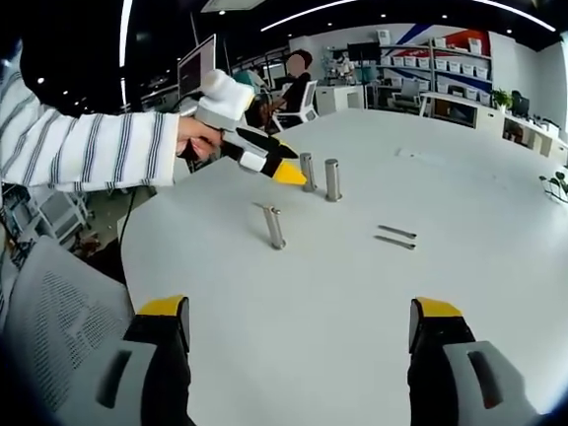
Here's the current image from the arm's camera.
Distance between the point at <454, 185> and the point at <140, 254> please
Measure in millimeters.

573 mm

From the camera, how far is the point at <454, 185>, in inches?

11.5 in

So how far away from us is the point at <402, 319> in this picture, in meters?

0.149 m

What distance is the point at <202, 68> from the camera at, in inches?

22.3 in

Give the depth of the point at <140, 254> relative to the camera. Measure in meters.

0.288 m

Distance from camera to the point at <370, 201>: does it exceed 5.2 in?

yes

